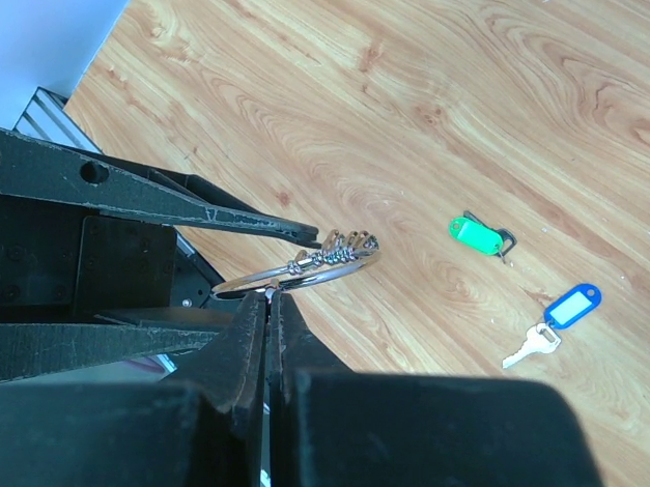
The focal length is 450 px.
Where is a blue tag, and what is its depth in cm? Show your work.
Position in the image: (581, 299)
Edges: (548, 323), (597, 288)
Size in the image = sqrt((597 - 548)**2 + (323 - 288)**2) = 60 px
Actual size ~ 4.9 cm
Depth = focal length * actual size / size in the image = 450 * 4.9 / 60 = 36.8 cm
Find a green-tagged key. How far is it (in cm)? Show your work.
Position in the image: (471, 232)
Edges: (451, 223), (502, 248)
Size in the image = sqrt((502 - 451)**2 + (248 - 223)**2) = 57 px
Actual size ~ 4.9 cm
Depth = focal length * actual size / size in the image = 450 * 4.9 / 57 = 38.7 cm
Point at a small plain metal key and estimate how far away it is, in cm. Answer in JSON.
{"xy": [535, 344], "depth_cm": 39.1}
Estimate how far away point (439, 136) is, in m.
0.429
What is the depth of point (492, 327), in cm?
40.6
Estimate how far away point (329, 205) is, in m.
0.470
